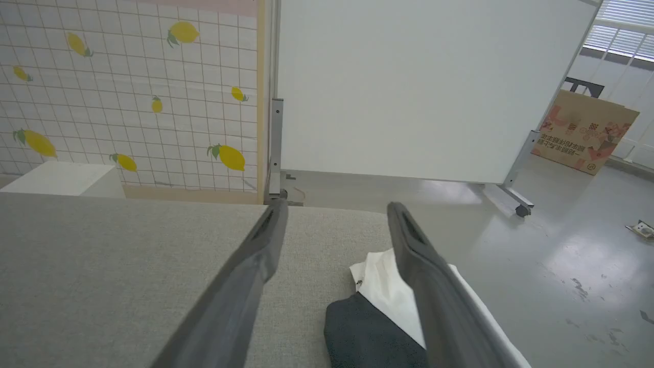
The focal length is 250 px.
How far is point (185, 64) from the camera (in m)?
0.681
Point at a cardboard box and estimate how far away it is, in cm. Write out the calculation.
Pixel: (583, 132)
Edges: (572, 168), (597, 99)
Apparent size = sqrt((597 - 572)**2 + (168 - 99)**2) = 73 px
Real size ~ 49.1 cm
Distance = focal length * real size / apparent size = 250 * 49.1 / 73 = 168.2 cm
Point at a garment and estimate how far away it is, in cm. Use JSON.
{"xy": [380, 292], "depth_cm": 24.5}
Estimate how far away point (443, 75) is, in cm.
94.7
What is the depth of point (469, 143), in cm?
110.9
